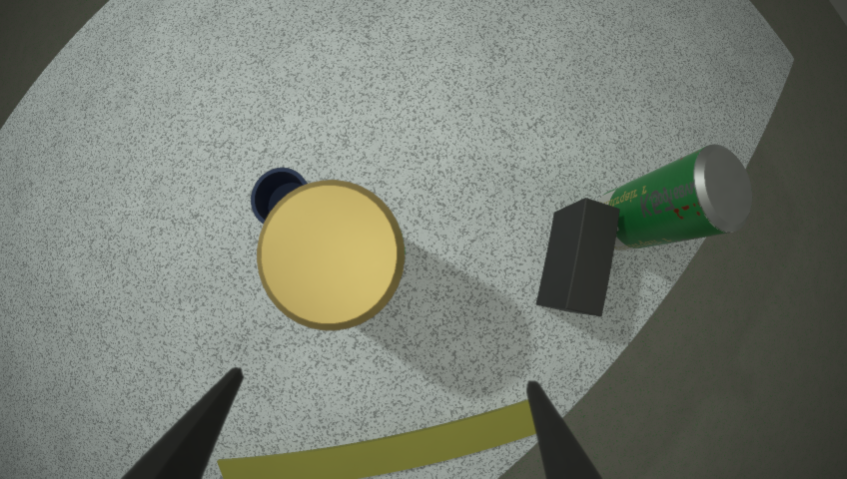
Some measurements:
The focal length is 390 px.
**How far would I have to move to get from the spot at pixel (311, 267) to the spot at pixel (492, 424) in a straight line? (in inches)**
7.7

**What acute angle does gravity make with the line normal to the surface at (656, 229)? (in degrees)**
90

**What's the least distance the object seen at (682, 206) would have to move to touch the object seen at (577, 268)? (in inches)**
0.3

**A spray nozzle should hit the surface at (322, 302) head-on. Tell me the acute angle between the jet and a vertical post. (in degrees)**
0

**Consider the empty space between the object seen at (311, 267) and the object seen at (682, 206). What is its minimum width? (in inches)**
6.3

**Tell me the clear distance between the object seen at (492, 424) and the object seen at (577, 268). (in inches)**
2.9

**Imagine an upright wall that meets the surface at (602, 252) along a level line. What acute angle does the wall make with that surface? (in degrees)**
90

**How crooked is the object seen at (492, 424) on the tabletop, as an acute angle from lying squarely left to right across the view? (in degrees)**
13

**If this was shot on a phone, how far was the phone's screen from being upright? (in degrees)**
82

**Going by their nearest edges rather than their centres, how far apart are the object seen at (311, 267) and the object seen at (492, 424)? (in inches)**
3.9

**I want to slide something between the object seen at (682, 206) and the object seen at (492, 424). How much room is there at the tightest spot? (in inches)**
5.4

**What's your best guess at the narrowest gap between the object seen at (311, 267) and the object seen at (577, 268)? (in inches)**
4.2

